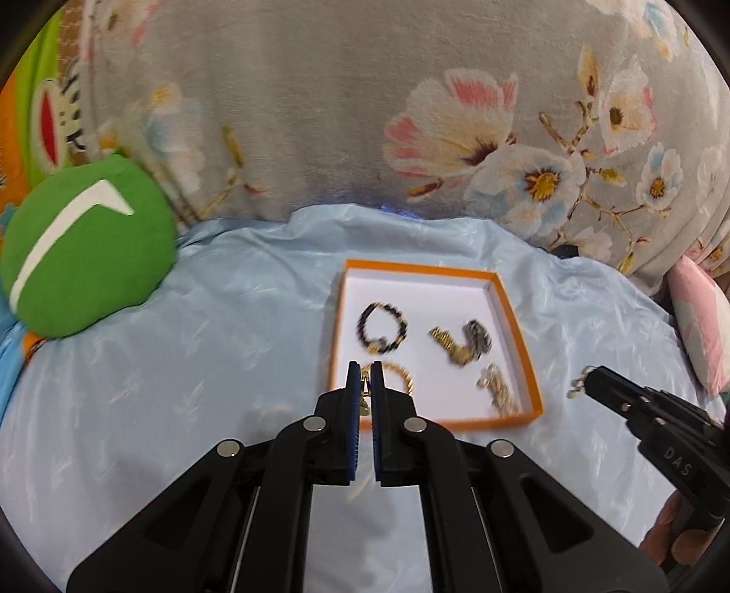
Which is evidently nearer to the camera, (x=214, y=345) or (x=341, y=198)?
(x=214, y=345)

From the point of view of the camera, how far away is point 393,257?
39.5cm

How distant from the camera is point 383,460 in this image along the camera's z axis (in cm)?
6.5

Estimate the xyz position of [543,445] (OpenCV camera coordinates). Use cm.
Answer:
(18.1, 15.2, 21.2)

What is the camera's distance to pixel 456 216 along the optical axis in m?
0.44

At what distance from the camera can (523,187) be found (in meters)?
0.37

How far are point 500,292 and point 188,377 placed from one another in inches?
15.08

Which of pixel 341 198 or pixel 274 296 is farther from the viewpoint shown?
pixel 341 198

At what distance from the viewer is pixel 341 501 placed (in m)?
0.17

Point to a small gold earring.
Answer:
[363, 403]

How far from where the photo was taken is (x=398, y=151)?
34.9 centimetres

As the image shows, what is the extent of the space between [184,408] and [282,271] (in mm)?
214

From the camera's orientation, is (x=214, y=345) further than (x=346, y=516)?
Yes

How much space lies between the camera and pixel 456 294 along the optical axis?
0.36 meters

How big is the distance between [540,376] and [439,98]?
36.5 cm

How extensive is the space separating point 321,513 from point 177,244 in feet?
1.52

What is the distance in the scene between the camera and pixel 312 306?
33.7cm

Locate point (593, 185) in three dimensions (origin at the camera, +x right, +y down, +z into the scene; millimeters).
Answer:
(401, -194, 341)
